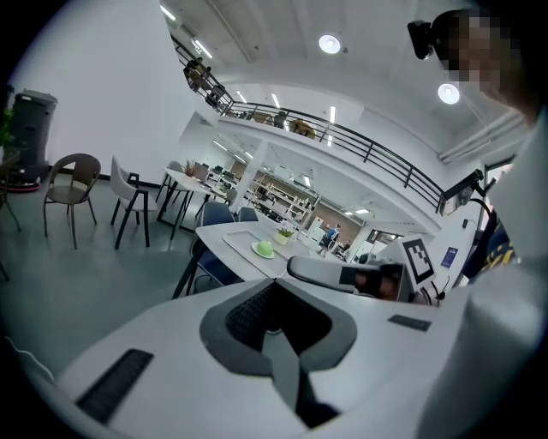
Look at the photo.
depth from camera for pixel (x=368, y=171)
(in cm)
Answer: 253.3 cm
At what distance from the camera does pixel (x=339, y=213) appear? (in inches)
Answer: 239.6 in
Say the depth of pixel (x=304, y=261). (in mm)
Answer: 141 mm
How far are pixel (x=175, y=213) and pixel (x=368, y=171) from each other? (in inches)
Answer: 163.5 in
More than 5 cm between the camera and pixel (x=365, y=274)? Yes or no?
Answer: Yes
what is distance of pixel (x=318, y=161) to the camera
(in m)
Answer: 2.979 m
